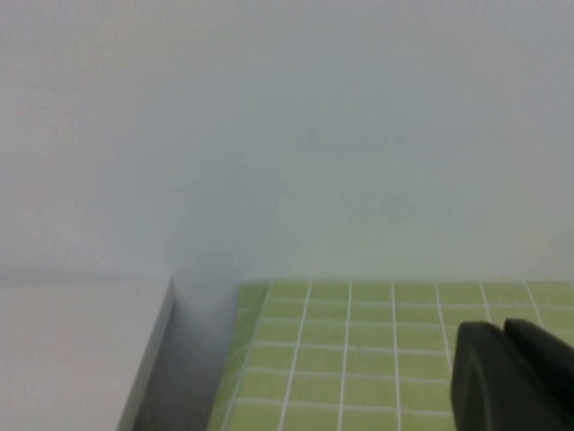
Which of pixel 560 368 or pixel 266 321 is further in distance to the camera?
pixel 266 321

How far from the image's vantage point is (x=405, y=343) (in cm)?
55.9

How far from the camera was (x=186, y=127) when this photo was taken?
23.71 inches

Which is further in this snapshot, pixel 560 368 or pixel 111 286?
pixel 111 286

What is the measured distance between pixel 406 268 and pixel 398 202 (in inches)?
3.55

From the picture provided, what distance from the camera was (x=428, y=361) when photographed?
533 mm

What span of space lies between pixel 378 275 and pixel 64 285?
1.363 feet

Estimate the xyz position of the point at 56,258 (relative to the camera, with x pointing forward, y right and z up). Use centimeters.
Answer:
(71.4, -29.7, -4.6)

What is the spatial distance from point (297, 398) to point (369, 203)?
0.235 meters

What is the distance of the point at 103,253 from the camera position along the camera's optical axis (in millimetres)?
701

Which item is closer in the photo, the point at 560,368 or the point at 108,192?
the point at 560,368

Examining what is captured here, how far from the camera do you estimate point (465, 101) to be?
54.8cm

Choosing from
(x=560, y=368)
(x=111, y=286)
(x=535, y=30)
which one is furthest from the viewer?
(x=111, y=286)

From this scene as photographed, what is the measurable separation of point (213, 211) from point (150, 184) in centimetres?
8.1

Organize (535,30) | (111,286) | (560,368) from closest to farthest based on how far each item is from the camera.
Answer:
(560,368) < (535,30) < (111,286)

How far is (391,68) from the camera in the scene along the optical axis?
1.778ft

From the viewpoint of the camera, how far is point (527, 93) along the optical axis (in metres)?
0.537

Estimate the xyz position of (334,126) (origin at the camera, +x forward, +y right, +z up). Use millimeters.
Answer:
(579, 55, 103)

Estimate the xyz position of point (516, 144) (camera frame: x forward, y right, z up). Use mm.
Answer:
(564, 240, 81)

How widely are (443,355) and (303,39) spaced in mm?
341

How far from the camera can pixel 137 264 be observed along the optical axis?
2.315ft

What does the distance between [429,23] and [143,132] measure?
1.058 ft

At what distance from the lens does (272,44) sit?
1.789 ft
